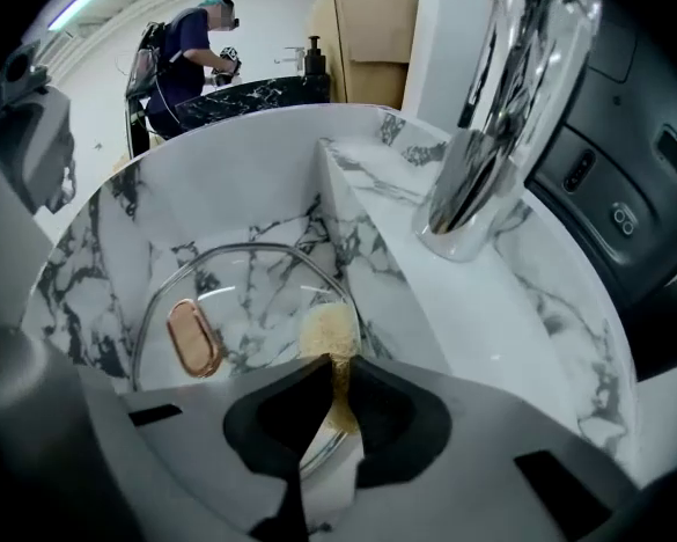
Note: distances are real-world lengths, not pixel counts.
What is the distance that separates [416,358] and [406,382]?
0.092 ft

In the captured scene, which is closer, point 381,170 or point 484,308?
point 484,308

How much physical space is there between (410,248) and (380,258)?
2.2cm

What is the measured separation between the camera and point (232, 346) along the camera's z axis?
177mm

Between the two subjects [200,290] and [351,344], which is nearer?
[351,344]

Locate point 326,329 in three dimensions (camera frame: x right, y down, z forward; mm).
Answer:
(-8, 42, 122)

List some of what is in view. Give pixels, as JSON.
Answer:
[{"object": "white marble sink", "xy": [105, 236]}, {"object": "glass pot lid", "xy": [251, 299]}, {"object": "chrome tap", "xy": [487, 121]}]

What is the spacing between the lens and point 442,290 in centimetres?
8.2

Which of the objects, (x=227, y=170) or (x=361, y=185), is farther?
(x=227, y=170)

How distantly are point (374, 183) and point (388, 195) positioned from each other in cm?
1.9

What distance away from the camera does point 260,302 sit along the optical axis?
21.0 cm

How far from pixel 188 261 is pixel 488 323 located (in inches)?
14.60

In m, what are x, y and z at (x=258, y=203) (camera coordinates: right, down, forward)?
(-0.129, -0.109, 0.257)

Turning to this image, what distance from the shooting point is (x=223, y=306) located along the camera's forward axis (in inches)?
8.02

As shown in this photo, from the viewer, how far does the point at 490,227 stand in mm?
73

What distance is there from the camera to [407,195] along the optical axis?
0.127 metres

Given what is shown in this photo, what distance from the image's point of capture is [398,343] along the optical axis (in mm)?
111

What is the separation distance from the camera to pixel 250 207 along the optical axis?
25.8cm
